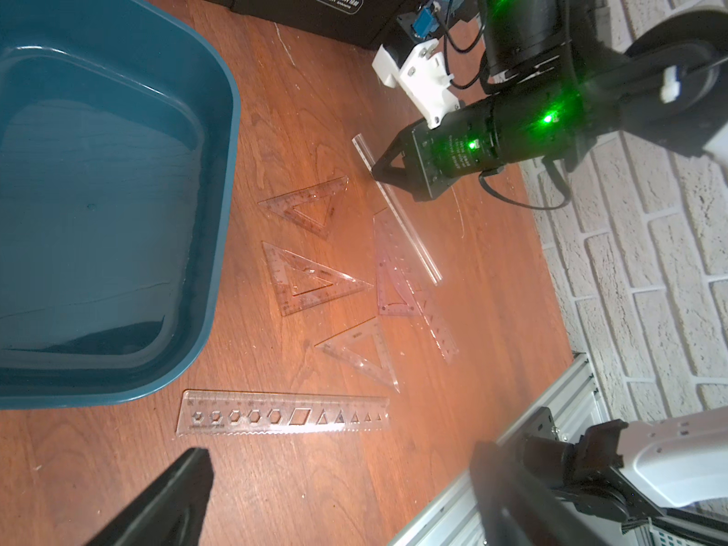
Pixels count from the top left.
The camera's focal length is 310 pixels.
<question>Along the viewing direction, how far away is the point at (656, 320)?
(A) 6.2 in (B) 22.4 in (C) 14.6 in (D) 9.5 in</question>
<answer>B</answer>
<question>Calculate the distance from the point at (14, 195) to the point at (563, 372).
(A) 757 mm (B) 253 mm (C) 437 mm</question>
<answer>A</answer>
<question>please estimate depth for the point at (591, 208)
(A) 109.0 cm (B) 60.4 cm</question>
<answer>B</answer>
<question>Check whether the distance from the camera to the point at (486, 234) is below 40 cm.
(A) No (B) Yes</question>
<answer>A</answer>
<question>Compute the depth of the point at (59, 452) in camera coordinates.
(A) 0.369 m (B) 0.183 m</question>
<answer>B</answer>
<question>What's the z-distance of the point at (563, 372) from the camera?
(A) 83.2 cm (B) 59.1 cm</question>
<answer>B</answer>
